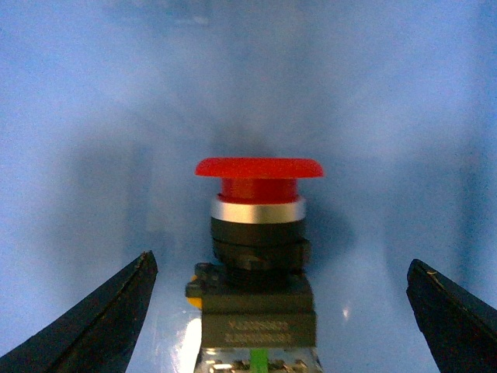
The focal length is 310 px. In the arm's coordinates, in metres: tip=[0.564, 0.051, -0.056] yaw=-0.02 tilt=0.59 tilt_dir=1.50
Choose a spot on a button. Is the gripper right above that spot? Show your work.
Button: pixel (258, 257)
Where the gripper would land: (275, 256)
Gap right in the image ≈ -0.006 m
Gap up in the image ≈ 0.002 m
Image right, in the arm's axes = (cos(yaw), sin(yaw)) = (cos(-0.02), sin(-0.02)) = (1.000, -0.020)
Image up, in the arm's axes = (-sin(yaw), cos(yaw)) = (0.020, 1.000)
Move = gap right × image right + gap up × image up = -0.006 × (1.000, -0.020) + 0.002 × (0.020, 1.000) = (-0.006, 0.002) m
Target = tip + move = (0.564, 0.051) + (-0.006, 0.002) = (0.558, 0.053) m
Length of the move = √((-0.006)² + 0.002²) = 0.006 m
Lined up (within 0.02 m)? 0.006 < 0.02, so yes
